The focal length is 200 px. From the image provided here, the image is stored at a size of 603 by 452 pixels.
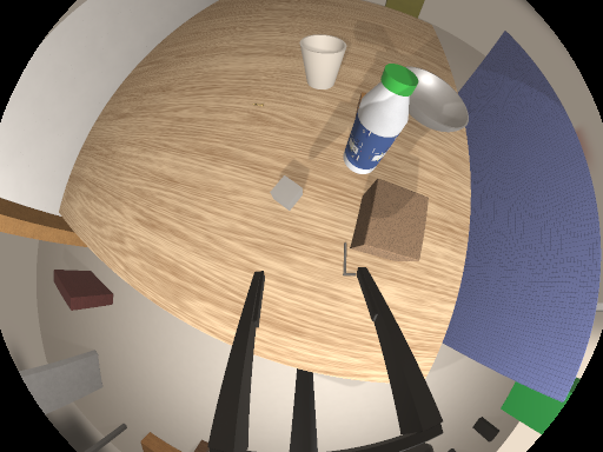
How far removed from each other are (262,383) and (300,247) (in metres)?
1.220

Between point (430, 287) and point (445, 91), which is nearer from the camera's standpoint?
point (430, 287)

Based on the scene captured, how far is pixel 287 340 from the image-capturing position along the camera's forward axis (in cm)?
22.4

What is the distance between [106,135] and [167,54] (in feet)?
1.033

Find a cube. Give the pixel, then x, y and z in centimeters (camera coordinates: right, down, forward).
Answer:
(286, 192), at (-1.7, -3.9, 22.8)

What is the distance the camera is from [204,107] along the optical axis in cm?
28.9

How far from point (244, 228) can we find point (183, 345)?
1.312 meters

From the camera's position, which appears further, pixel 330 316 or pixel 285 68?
pixel 285 68

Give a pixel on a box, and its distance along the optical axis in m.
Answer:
[391, 223], 0.184 m

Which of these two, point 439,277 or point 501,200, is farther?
point 501,200

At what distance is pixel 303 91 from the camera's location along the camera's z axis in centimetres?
28.8

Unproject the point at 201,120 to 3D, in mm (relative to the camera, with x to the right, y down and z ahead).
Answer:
(-175, -185, 284)

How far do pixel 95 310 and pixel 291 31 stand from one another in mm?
2426

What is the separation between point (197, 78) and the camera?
1.012 feet

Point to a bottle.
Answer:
[379, 119]

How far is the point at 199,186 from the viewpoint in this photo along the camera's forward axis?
26.2 cm

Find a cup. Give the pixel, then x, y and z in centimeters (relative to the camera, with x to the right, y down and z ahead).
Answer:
(322, 62), at (3.0, -24.1, 22.2)

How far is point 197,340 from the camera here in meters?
1.005

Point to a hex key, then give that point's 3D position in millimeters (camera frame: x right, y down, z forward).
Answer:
(344,270), at (53, 54, 235)

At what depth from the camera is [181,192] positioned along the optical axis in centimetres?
26.1

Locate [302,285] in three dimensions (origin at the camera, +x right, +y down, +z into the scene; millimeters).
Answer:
(1, 73, 236)

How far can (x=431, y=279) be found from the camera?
23.2cm

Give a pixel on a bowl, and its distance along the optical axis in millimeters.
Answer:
(436,104), 276 millimeters
